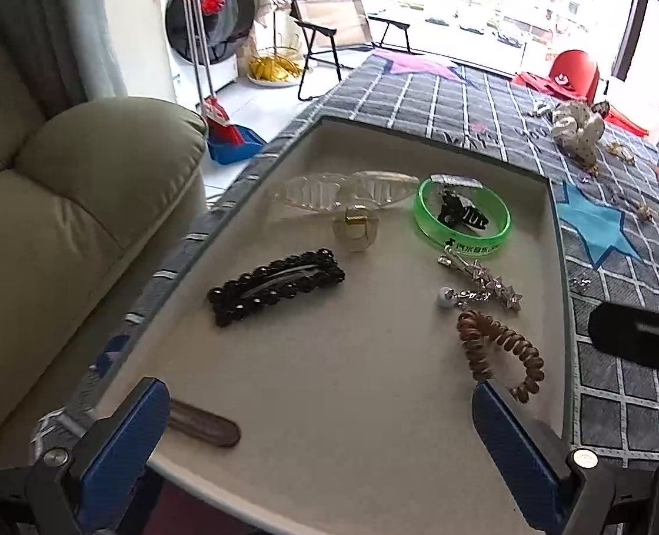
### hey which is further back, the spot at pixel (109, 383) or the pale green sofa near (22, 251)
The pale green sofa near (22, 251)

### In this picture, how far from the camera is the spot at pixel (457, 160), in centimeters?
28.2 cm

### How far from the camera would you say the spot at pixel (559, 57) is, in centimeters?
138.4 cm

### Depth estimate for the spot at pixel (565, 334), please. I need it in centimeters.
16.7 cm

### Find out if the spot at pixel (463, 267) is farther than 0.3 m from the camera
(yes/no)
No

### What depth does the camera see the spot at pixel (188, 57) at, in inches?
52.3 in

